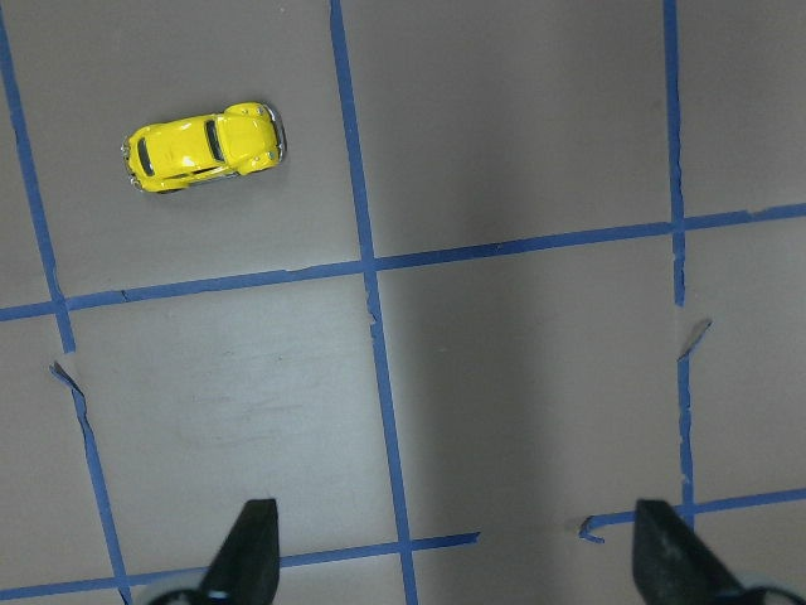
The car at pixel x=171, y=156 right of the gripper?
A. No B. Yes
A.
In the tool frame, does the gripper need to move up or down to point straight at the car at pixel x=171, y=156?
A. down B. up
B.
